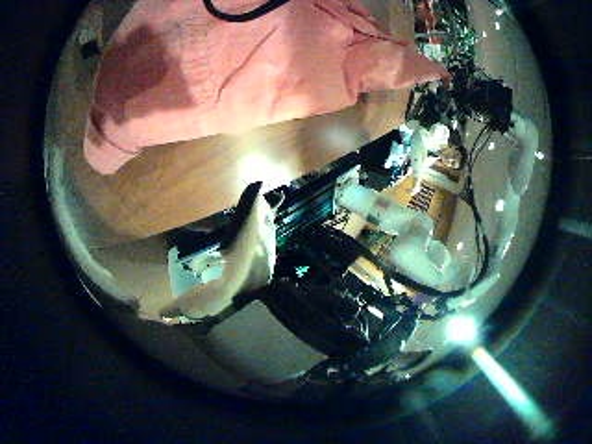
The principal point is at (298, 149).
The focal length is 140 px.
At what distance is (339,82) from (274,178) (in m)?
0.178

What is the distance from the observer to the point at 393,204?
1.148ft

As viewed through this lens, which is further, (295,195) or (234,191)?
(295,195)

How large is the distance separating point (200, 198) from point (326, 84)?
22.4 centimetres

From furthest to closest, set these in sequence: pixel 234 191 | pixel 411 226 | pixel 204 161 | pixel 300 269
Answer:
pixel 300 269
pixel 411 226
pixel 234 191
pixel 204 161

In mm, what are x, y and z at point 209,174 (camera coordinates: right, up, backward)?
(-103, -29, -146)

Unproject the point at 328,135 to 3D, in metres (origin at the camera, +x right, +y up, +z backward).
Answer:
(0.055, 0.025, -0.250)

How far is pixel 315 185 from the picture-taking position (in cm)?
39.5

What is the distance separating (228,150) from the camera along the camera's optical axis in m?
0.152

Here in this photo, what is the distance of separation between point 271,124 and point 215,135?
2.70 inches

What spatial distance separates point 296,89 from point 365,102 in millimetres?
213

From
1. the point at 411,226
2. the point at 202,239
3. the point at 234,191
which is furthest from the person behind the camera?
the point at 411,226

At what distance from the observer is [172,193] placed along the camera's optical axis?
0.397 ft

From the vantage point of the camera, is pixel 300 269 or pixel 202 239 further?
pixel 300 269

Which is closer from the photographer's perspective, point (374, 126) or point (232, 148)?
point (232, 148)

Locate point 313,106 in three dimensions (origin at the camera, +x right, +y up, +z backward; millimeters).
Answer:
(20, 57, -179)

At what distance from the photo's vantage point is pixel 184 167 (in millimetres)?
124

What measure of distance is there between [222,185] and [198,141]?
0.208 feet

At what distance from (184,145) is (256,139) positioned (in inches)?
3.28

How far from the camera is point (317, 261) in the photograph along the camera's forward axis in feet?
1.019

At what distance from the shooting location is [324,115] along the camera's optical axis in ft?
0.748

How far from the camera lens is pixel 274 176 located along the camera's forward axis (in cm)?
20.5

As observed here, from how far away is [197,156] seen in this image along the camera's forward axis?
0.131 metres
